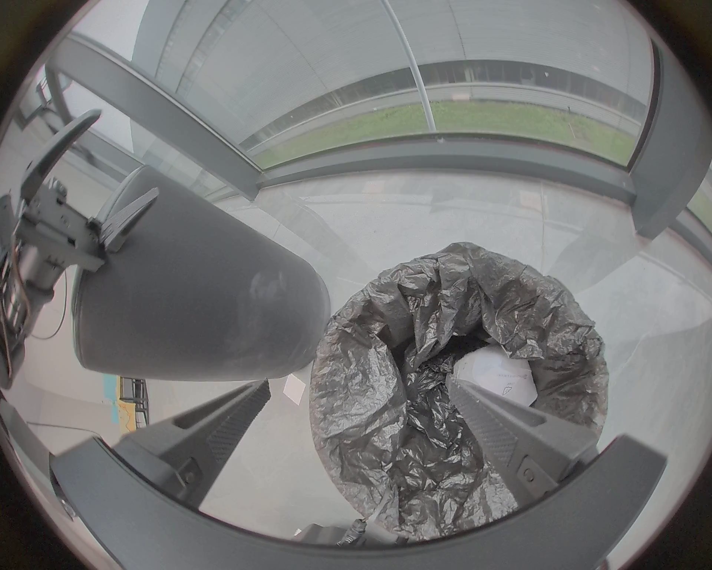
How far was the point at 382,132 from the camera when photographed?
473 millimetres

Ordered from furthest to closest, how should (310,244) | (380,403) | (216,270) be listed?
(310,244), (216,270), (380,403)

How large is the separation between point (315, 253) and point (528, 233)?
52.6cm

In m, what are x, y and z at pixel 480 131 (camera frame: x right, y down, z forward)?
(0.308, -0.382, 0.345)

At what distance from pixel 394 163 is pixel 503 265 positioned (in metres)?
0.496

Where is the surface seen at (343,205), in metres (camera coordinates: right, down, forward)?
(-0.037, -0.244, 0.554)

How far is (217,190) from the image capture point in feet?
4.286

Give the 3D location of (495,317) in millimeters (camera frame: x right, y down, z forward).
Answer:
(108, 24, 129)

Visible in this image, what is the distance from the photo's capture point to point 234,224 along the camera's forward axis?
27.2 centimetres

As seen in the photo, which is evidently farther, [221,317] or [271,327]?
[271,327]

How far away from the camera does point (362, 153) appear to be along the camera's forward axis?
0.529 m

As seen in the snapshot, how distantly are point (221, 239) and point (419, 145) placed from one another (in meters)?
0.516

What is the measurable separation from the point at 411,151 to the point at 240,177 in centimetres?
82.1

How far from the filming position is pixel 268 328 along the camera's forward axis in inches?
11.22

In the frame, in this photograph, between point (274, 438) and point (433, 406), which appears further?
point (274, 438)

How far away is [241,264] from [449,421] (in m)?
0.361

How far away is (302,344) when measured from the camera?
0.363 metres

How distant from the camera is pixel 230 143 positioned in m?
0.680

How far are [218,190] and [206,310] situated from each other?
1622mm

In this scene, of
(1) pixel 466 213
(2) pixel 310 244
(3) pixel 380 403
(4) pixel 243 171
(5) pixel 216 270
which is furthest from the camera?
(4) pixel 243 171

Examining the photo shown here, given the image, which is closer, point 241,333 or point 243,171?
point 241,333

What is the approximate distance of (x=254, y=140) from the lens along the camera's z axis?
647 millimetres

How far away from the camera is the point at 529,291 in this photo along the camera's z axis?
0.103m
